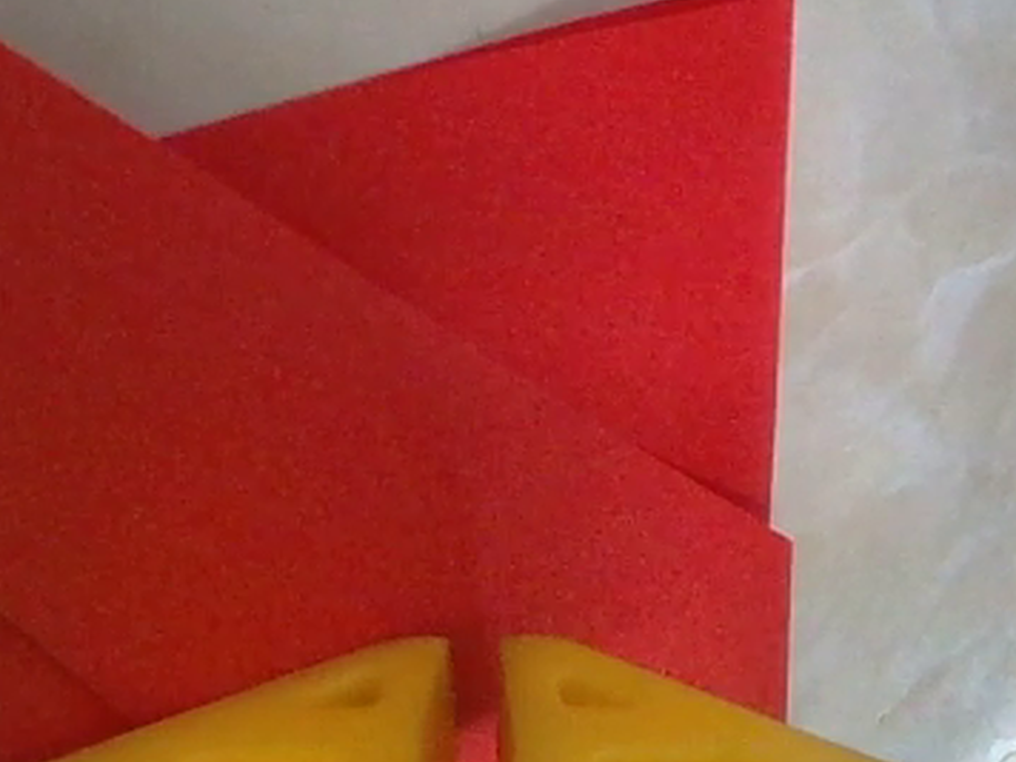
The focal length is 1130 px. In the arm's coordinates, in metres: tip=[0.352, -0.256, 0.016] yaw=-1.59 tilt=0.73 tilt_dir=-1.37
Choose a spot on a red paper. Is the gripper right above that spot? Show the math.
Red paper: at (249, 355)
Spot straight below the gripper: (467, 687)
Error right in the picture ≈ -0.018 m
Error up in the picture ≈ 0.034 m
Picture right, in the arm's axes = (cos(yaw), sin(yaw)) = (cos(-1.59), sin(-1.59)) = (-0.019, -1.000)
Picture up, in the arm's axes = (-sin(yaw), cos(yaw)) = (1.000, -0.019)
Move = error right × picture right + error up × picture up = -0.018 × (-0.019, -1.000) + 0.034 × (1.000, -0.019) = (0.034, 0.017) m
Goal = tip + move = (0.352, -0.256) + (0.034, 0.017) = (0.386, -0.239) m
Distance to move = √(0.034² + 0.017²) = 0.038 m
Lined up (within 0.02 m)? 0.038 ≥ 0.02, so no
